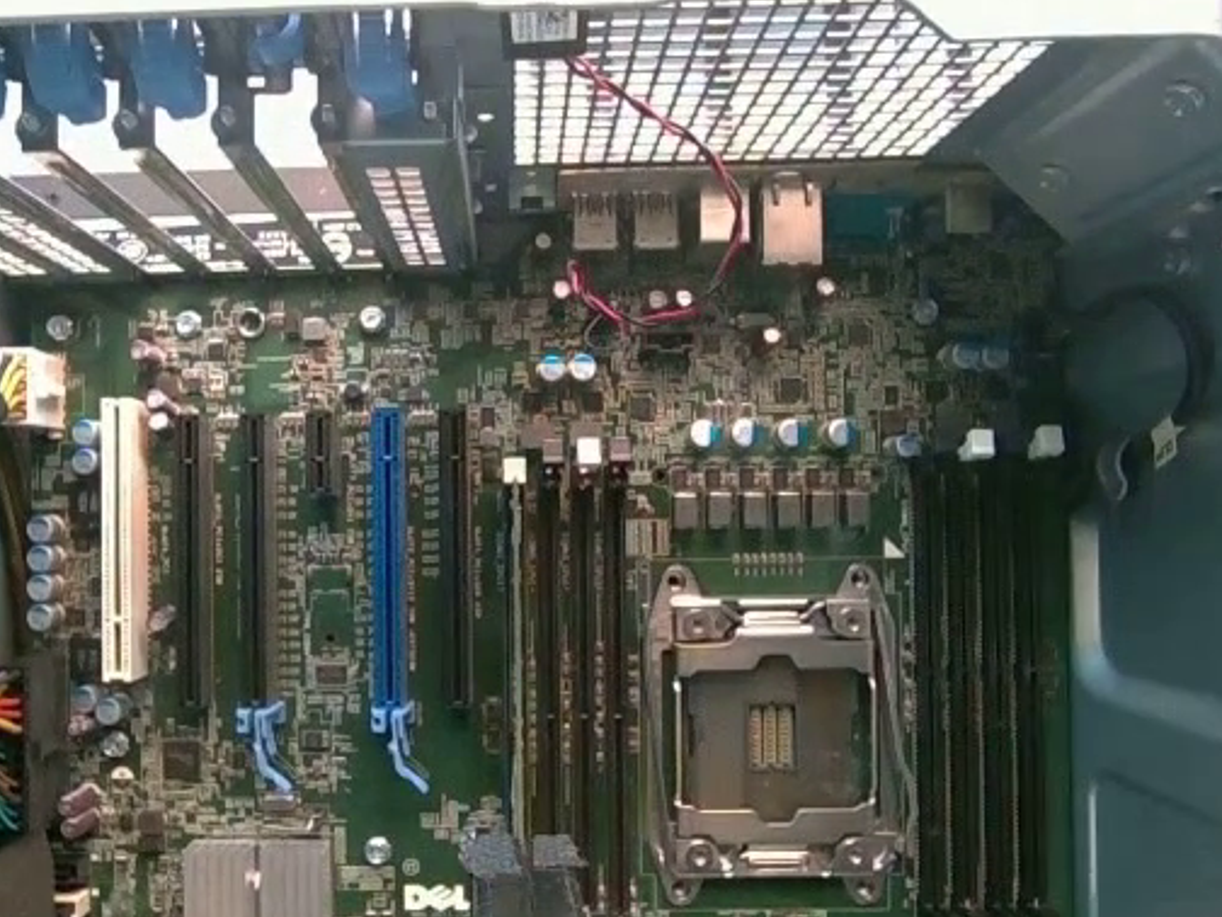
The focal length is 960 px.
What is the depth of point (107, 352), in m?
0.307
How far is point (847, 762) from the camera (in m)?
0.293
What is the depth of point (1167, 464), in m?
0.253
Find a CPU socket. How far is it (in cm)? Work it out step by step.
Position in the image: (777, 770)
Edges: (777, 597), (777, 876)
Size in pixels = 876 - 597 = 279 px
Physical size: about 8.5 cm
Depth = focal length * physical size / size in pixels = 960 * 8.5 / 279 = 29.2 cm
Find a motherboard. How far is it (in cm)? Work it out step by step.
Position in the image: (680, 605)
Edges: (62, 650), (1065, 632)
Size in pixels = sqrt((1065 - 62)^2 + (650 - 632)^2) = 1003 px
Physical size: about 31.4 cm
Depth = focal length * physical size / size in pixels = 960 * 31.4 / 1003 = 30.1 cm
